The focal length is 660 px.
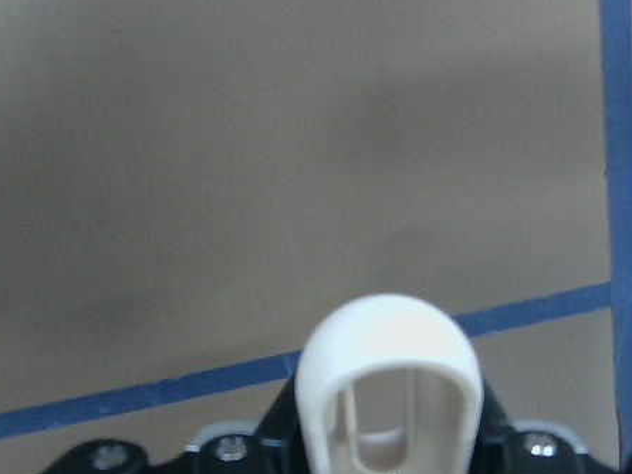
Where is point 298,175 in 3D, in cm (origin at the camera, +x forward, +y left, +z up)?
(20.3, 0.5, 1.9)

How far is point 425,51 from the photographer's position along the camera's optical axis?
7.63 inches

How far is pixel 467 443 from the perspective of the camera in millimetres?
125

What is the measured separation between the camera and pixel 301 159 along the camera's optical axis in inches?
7.92

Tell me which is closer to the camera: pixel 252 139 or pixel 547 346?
pixel 252 139

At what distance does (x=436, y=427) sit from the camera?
136mm

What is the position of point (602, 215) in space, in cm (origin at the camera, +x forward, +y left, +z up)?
(21.3, -9.4, 0.7)

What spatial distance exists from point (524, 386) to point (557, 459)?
137 millimetres

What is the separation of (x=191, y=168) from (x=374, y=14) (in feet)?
0.23

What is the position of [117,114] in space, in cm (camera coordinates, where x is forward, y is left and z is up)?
(19.4, 5.8, 3.6)

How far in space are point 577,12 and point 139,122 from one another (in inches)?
5.26

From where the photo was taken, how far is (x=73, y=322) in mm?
213

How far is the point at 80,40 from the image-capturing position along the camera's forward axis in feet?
0.62

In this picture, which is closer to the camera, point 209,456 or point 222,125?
point 209,456

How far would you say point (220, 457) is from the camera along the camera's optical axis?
10.4cm

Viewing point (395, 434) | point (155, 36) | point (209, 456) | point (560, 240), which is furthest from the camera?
point (560, 240)

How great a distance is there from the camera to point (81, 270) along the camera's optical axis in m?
0.21

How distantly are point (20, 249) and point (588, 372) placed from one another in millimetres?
195

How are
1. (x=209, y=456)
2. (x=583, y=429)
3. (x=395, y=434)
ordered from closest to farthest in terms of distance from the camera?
(x=209, y=456) < (x=395, y=434) < (x=583, y=429)

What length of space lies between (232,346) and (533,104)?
0.12 metres

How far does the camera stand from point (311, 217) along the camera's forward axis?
20.7cm

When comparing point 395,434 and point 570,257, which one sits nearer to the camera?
point 395,434

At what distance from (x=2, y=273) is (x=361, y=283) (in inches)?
4.45
